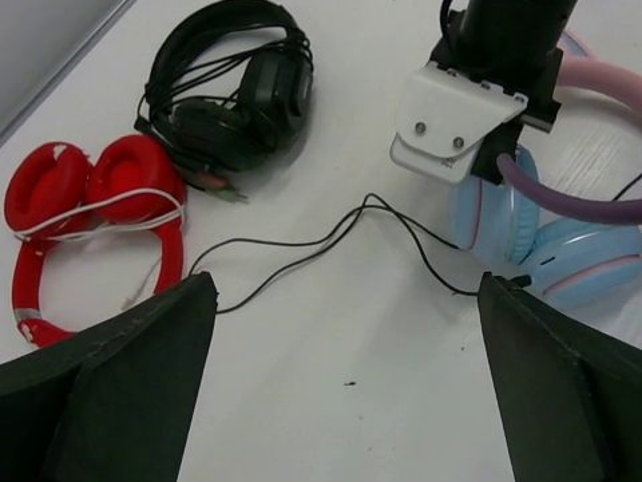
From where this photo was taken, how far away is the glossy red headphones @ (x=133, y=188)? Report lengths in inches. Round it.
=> Around 18 inches.
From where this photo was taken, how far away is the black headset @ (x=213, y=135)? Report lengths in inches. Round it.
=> Around 17 inches.
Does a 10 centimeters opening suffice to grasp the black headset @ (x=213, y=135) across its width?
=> No.
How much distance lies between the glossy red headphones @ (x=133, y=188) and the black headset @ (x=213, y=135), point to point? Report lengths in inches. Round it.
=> Around 3 inches.
